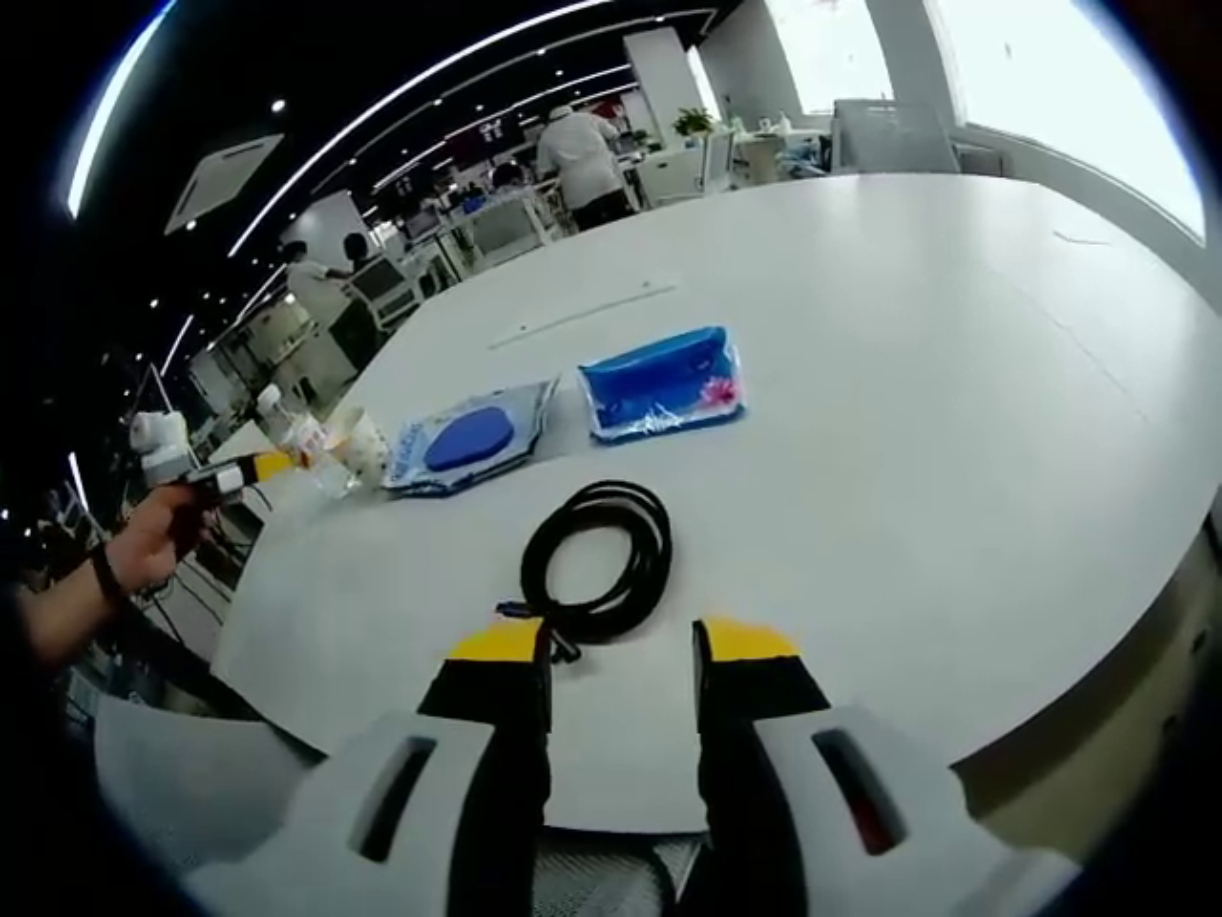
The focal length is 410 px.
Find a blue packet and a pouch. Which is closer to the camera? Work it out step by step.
Blue packet: at (663, 388), depth ~ 34.4 cm
Pouch: at (468, 444), depth ~ 39.3 cm
Comparison: 34.4 < 39.3
Answer: blue packet
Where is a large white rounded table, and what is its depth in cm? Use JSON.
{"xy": [917, 381], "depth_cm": 26.2}
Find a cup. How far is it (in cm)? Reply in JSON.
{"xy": [359, 451], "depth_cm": 39.3}
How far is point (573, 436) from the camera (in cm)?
36.1
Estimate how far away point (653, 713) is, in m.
0.175
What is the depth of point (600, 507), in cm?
28.1
